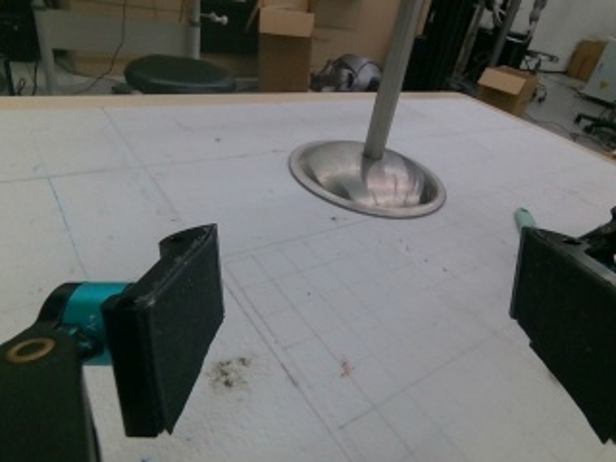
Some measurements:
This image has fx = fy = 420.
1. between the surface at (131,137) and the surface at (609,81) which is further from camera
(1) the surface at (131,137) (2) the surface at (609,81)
2
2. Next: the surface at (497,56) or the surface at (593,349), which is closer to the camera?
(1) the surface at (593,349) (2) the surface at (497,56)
1
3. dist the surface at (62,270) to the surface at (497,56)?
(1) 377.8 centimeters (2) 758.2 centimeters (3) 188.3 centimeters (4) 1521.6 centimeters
1
